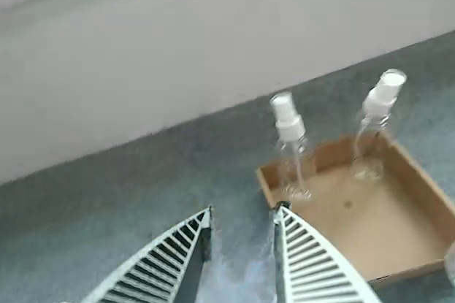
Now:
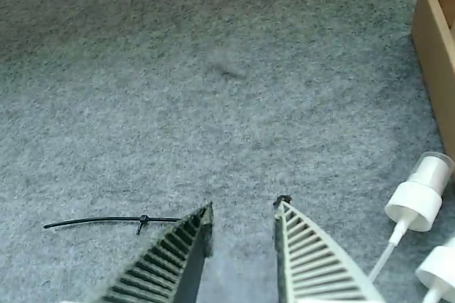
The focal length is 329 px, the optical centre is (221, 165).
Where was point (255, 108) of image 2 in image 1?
hidden
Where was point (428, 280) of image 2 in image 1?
out of view
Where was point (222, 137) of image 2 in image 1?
hidden
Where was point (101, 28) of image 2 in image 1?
[52, 220]
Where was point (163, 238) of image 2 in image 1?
on the gripper
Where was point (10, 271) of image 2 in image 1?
out of view
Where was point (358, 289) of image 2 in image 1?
on the gripper
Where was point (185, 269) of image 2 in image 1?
on the gripper
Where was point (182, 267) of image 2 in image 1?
on the gripper
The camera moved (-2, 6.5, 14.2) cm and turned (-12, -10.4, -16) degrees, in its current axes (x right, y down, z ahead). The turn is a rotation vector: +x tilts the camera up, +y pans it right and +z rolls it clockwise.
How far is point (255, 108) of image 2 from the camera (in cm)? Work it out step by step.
Same point in image 1: hidden, so can't triangulate
Depth ≈ 24.6 cm
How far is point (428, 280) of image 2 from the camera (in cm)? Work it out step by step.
Same point in image 1: out of view, so can't triangulate
Depth ≈ 15.7 cm
